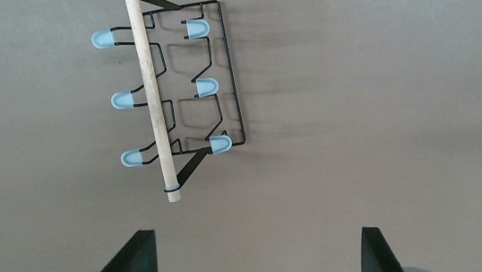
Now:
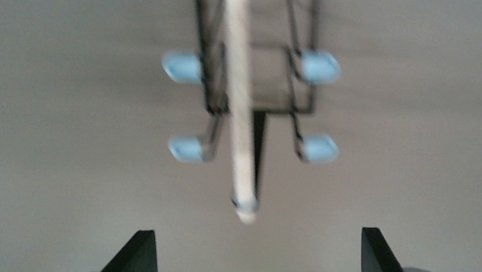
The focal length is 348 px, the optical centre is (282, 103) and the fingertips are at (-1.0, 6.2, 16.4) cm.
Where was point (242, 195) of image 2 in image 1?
[167, 181]
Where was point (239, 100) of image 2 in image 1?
[154, 111]
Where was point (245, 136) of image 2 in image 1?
[162, 135]
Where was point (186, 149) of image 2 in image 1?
[130, 157]
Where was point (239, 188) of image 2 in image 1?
[165, 176]
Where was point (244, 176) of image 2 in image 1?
[165, 165]
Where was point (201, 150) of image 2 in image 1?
[141, 156]
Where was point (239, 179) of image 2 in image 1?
[164, 168]
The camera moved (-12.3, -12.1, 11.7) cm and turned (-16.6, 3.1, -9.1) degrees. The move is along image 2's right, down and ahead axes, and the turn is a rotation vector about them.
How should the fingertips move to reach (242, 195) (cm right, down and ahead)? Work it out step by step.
Match in image 1: (167, 181)
Lens distortion: small
Without the rotation = (167, 181) rotated by (16.6, -3.1, 9.1) degrees = (145, 59)
Disparity in y = 59 − 195 = -136 px
Pixels from centre = 59 − 103 = -44 px
Depth = (focal length × move down − pixels from centre × move ahead) ÷ disparity = (348 × (-12.1) − (-44) × 11.7) ÷ (-136) = (-4210.8 − (-514.8)) ÷ (-136) = -3696 ÷ (-136) = 27.2 cm
Right of the camera = (x − centre x) × depth ÷ focal length = (242 − 282) × 27.2 ÷ 348 = -3.1 cm
Down from the camera = (y − centre y) × depth ÷ focal length = (195 − 103) × 27.2 ÷ 348 = 7.2 cm
From the fingertips = (right, down, depth) − fingertips = (-3.1, 7.2, 27.2) − (-1.0, 6.2, 16.4) = (-2.1, 1.0, 10.8) cm
Between the fingers? no
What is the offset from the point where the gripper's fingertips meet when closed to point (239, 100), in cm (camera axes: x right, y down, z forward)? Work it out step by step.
Match in image 1: (154, 111)
Lens distortion: small
Without the rotation = (154, 111) rotated by (16.6, -3.1, 9.1) degrees = (134, -17)
Disparity in y = -17 − 100 = -117 px
Pixels from centre = -17 − 103 = -120 px
Depth = (focal length × move down − pixels from centre × move ahead) ÷ disparity = (348 × (-12.1) − (-120) × 11.7) ÷ (-117) = (-4210.8 − (-1404)) ÷ (-117) = -2806.8 ÷ (-117) = 24.0 cm
Right of the camera = (x − centre x) × depth ÷ focal length = (239 − 282) × 24.0 ÷ 348 = -3.0 cm
Down from the camera = (y − centre y) × depth ÷ focal length = (100 − 103) × 24.0 ÷ 348 = -0.2 cm
From the fingertips = (right, down, depth) − fingertips = (-3.0, -0.2, 24.0) − (-1.0, 6.2, 16.4) = (-2.0, -6.4, 7.6) cm
Between the fingers? no
